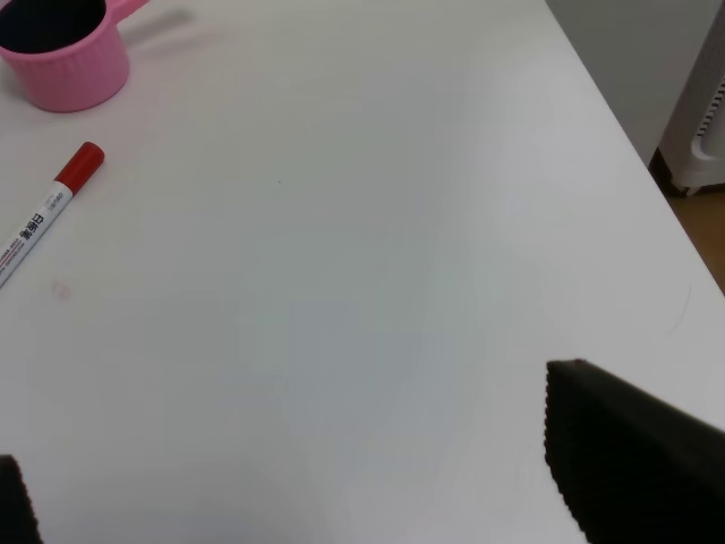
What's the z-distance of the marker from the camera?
The scene depth at the marker is 42.5 centimeters.
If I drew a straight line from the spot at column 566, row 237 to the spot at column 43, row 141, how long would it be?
The straight-line distance between the spot at column 566, row 237 and the spot at column 43, row 141 is 36.3 centimeters.
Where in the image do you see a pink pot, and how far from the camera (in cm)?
column 62, row 51, 45.4 centimeters
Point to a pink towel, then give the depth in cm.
I'd need a view that shows the pink towel, and this one doesn't.
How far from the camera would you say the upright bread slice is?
I don't see the upright bread slice anywhere in the frame.
